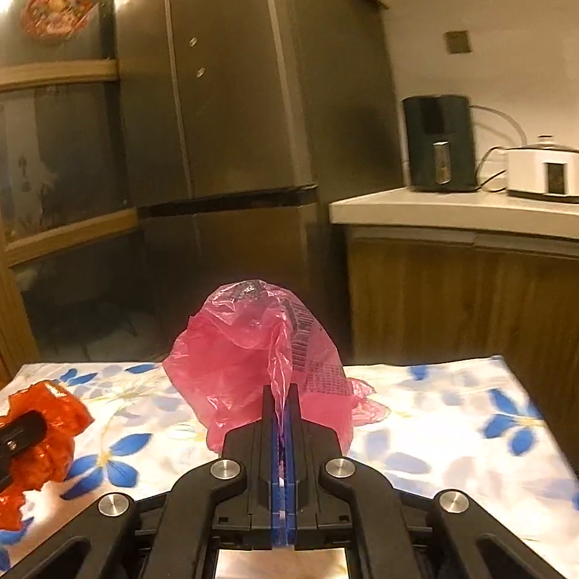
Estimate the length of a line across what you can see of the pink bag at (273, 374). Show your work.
Physical size: about 6.4 cm
Edge pixels: (198, 417), (332, 342)
Size in pixels = sqrt((332 - 198)^2 + (417 - 342)^2) = 154 px
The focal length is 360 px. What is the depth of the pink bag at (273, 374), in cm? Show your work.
Distance = focal length * physical size / size in pixels = 360 * 6.4 / 154 = 15.0 cm
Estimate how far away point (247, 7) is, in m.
0.624
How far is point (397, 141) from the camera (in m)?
1.143
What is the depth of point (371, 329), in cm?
92.7
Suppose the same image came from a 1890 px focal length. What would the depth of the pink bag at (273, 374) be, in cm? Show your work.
Distance = focal length * physical size / size in pixels = 1890 * 6.4 / 154 = 78.5 cm
